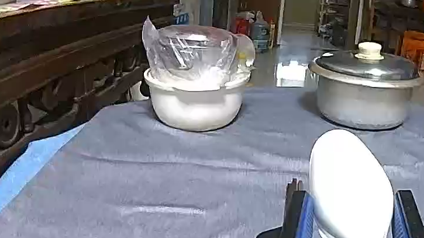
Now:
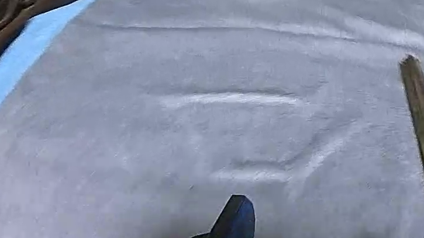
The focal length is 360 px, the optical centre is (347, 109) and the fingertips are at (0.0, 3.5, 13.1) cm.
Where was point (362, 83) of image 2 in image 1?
[254, 200]
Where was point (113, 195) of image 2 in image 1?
out of view
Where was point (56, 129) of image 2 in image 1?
[50, 220]
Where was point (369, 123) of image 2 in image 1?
[251, 227]
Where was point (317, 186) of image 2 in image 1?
out of view
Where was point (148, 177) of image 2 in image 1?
out of view
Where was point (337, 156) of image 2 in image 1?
out of view
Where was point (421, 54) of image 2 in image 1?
[307, 177]
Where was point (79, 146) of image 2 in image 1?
[65, 231]
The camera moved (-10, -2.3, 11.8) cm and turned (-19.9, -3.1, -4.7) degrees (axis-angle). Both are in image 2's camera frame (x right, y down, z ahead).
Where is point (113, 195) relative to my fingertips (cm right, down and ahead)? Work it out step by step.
Match in image 1: out of view, so can't triangulate
Estimated depth ~ 16.7 cm
Right of the camera ~ -13.2 cm
Down from the camera ~ 4.9 cm
From the fingertips = (right, down, depth) - fingertips = (-13.2, 4.9, 16.7) - (0.0, 3.5, 13.1) = (-13.2, 1.4, 3.6) cm
Between the fingers? no
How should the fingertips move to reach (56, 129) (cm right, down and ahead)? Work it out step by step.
Match in image 1: (50, 220)
Lens distortion: too large to triangulate
Estimated depth ~ 18.8 cm
Right of the camera ~ -20.1 cm
Down from the camera ~ 1.4 cm
From the fingertips = (right, down, depth) - fingertips = (-20.1, 1.4, 18.8) - (0.0, 3.5, 13.1) = (-20.1, -2.1, 5.7) cm
Between the fingers? no
